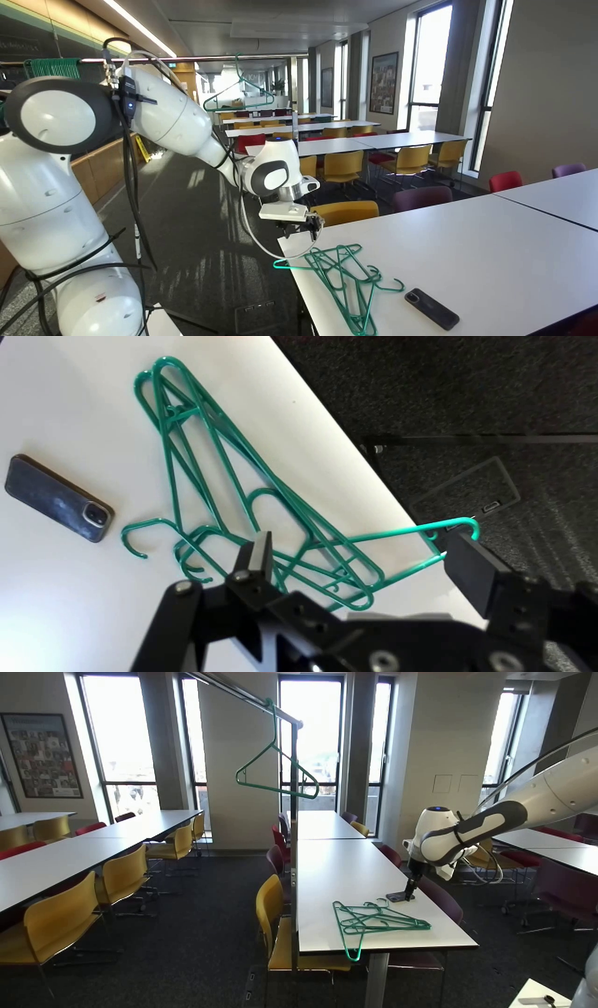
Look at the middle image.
[INFO] lens-to-point (407,599) distance: 49 centimeters
[INFO] distant one of point (220,385), point (571,397): Point (571,397)
[INFO] the counter near (289,438) depth: 40 centimeters
